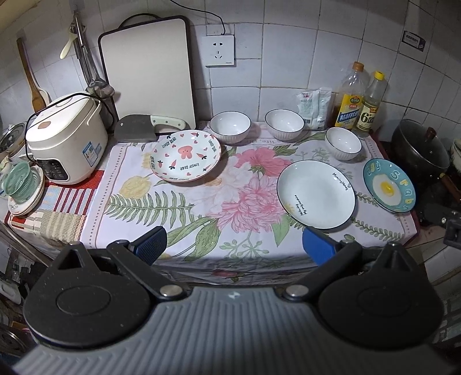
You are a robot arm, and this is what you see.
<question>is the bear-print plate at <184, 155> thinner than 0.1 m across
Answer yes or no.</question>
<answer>no</answer>
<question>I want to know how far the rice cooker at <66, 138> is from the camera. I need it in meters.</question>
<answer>0.426 m</answer>
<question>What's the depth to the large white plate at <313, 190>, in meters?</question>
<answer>0.512 m</answer>
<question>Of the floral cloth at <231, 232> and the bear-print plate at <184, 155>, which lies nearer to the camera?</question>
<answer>the floral cloth</answer>
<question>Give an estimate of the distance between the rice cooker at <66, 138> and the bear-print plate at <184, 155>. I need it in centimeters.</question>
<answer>34.1 cm</answer>
